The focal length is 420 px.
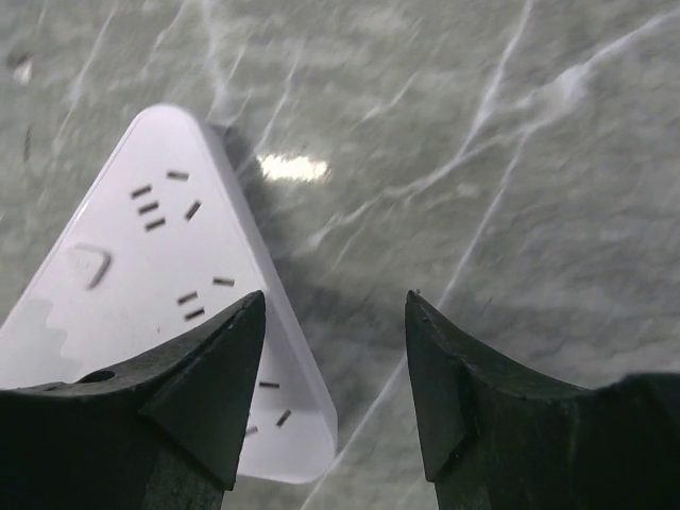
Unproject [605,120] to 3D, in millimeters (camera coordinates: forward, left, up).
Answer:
(161, -100, 51)

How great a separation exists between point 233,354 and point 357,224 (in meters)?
0.084

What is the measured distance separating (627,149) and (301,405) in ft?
0.526

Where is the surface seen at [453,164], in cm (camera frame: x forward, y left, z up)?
(16.9, -4.3, 3.6)

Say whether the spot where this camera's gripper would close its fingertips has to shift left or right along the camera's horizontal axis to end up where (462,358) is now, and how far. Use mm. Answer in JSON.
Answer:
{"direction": "right", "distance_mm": 29}

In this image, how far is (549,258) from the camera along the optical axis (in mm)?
169

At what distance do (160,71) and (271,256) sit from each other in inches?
3.65

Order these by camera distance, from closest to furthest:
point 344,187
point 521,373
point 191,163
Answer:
point 521,373 → point 191,163 → point 344,187

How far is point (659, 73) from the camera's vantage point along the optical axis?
0.157 metres

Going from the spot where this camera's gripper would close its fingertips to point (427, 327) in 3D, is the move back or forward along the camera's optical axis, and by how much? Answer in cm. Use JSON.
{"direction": "back", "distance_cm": 4.1}

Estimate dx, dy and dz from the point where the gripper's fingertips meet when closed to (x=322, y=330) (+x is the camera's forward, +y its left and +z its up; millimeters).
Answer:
(34, 6, -16)

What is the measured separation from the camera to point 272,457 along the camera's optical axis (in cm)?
16.3

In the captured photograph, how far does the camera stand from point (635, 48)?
15.7 cm

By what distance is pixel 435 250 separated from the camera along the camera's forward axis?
0.174 metres

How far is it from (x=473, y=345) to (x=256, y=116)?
131 mm

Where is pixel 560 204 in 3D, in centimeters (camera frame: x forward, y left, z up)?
(16.6, -8.5, 1.9)

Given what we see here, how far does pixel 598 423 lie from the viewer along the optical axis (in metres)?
0.038

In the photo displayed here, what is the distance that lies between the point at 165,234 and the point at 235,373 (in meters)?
0.069

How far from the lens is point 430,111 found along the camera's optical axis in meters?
0.168

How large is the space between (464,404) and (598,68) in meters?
0.153

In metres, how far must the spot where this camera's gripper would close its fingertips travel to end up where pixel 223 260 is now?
0.043

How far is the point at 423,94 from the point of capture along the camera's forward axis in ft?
0.550

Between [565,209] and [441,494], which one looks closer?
[441,494]

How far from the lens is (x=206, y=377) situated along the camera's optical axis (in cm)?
9.1

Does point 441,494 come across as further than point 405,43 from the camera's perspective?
No

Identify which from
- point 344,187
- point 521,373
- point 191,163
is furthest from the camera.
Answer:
point 344,187

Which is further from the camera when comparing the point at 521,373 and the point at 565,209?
the point at 565,209
